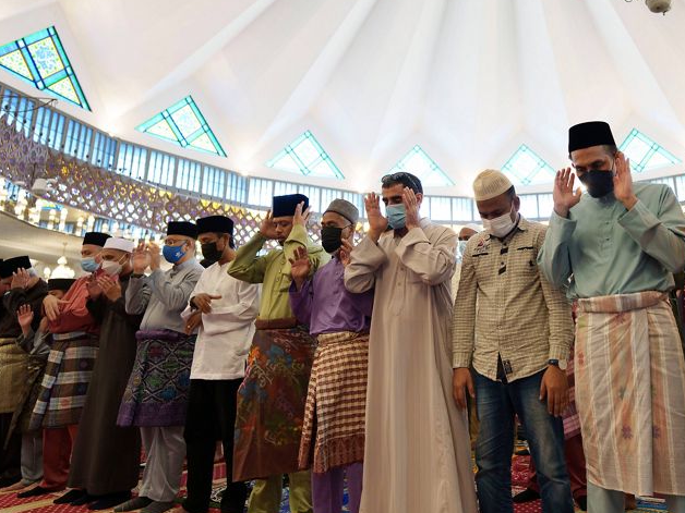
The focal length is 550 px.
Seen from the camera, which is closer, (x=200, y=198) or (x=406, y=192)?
(x=406, y=192)

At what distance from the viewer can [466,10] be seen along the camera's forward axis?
16.6 meters

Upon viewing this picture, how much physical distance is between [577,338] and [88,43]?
638 inches

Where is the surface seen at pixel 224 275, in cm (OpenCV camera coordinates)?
(-60, 10, 326)

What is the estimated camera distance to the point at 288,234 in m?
2.85

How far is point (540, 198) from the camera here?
1876 cm

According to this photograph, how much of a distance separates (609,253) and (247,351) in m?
2.02

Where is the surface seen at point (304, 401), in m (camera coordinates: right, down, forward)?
(-0.14, 0.68, 2.72)

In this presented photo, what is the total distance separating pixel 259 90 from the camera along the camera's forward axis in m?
17.6

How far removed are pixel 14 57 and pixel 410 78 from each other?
10.3 meters

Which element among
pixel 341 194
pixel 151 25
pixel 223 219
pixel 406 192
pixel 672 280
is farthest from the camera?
pixel 341 194

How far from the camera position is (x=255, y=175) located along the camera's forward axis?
18.3m

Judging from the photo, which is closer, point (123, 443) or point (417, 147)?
point (123, 443)

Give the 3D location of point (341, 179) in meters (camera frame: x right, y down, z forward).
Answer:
(0.20, -2.67, 19.45)

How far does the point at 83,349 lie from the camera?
12.8 ft

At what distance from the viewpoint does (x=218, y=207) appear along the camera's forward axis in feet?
51.2

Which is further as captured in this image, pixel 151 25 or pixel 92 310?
pixel 151 25

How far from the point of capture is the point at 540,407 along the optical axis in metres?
1.77

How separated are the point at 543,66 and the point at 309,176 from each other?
8.59 m

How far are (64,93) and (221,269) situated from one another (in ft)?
44.7

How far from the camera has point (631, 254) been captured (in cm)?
162

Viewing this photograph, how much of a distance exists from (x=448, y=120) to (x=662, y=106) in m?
7.28

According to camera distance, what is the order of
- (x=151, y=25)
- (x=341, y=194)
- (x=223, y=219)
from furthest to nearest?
(x=341, y=194) → (x=151, y=25) → (x=223, y=219)
